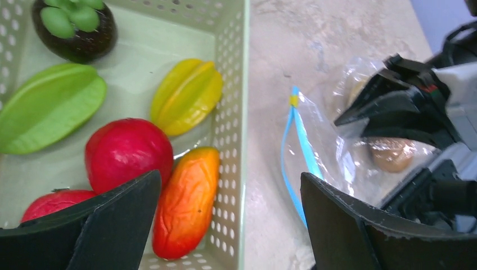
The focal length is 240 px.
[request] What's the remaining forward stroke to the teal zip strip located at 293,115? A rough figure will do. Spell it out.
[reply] Thirteen centimetres.
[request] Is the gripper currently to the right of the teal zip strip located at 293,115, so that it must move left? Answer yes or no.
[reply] No.
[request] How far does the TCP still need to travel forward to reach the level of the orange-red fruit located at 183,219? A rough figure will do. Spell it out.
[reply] One centimetre.
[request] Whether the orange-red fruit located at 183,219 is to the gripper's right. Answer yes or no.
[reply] No.
